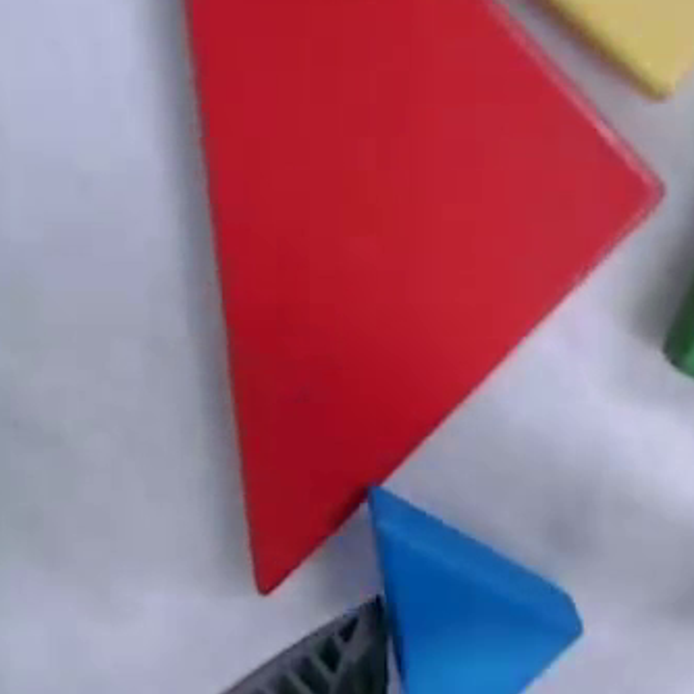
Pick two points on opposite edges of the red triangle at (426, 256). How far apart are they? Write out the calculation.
Physical span ≈ 4.5 cm
Endpoints: (221, 282), (630, 231)
Span in pixels = √((630 - 221)² + (282 - 231)²) = 412 px
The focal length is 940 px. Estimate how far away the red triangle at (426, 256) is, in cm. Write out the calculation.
Distance from the camera = focal length × physical span / span in pixels = 940 × 4.5 / 412 = 10.3 cm
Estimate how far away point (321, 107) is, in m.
0.098
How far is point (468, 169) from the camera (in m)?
0.099
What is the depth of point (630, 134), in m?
0.107
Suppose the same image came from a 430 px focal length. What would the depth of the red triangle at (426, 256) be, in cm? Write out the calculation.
Distance from the camera = focal length × physical span / span in pixels = 430 × 4.5 / 412 = 4.7 cm
